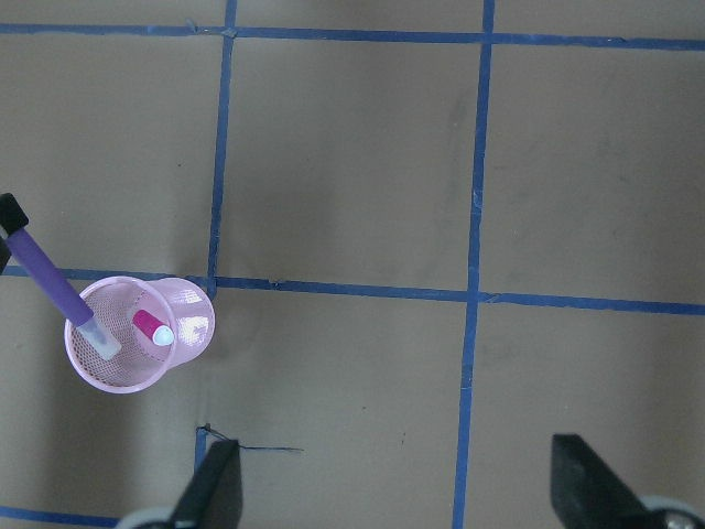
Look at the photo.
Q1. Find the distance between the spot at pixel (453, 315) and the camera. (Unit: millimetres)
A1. ~477 mm

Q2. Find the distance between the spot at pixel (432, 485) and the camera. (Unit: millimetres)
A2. ~478 mm

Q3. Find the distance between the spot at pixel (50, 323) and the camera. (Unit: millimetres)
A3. ~502 mm

